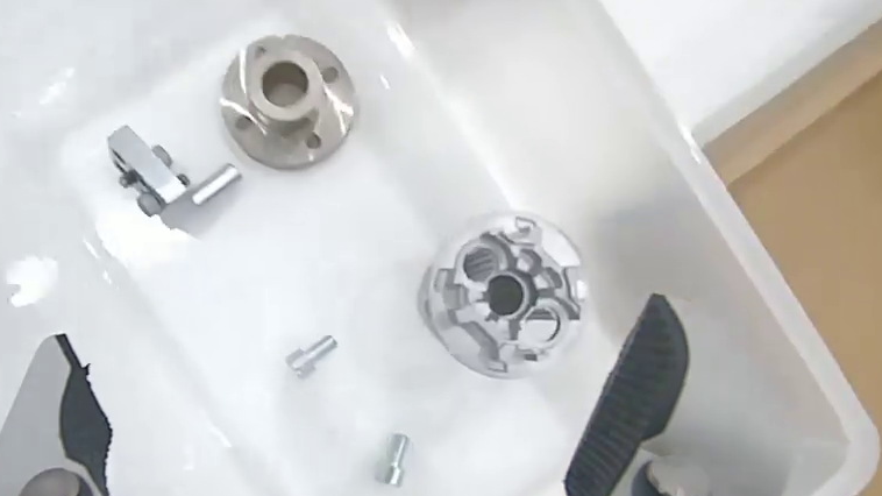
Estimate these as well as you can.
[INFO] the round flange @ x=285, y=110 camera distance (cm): 22
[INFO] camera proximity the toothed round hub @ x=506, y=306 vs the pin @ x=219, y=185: toothed round hub
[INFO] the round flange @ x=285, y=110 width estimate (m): 0.06
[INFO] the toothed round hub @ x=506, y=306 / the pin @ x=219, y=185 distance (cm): 13
